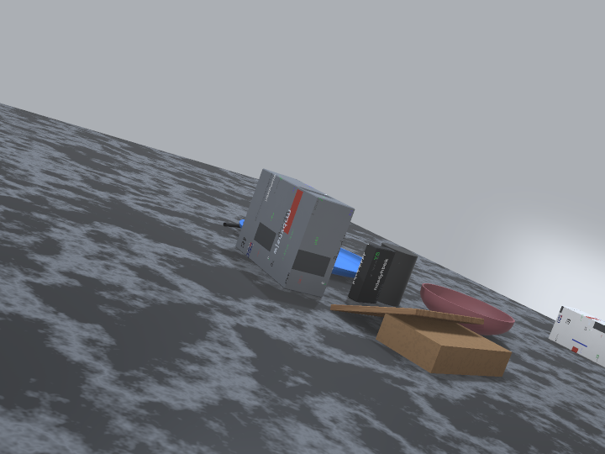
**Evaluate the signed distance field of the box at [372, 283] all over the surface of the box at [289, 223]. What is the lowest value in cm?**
4.4

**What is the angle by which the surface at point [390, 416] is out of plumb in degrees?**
90

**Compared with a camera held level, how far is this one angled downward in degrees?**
7

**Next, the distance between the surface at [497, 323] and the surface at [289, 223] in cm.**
23.4

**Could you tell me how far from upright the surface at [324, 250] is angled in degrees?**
0

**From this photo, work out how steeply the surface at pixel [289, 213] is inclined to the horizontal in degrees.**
90

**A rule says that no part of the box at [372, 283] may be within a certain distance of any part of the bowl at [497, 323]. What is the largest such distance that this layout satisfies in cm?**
5.4

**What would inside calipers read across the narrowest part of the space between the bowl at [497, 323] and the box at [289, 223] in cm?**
13.3

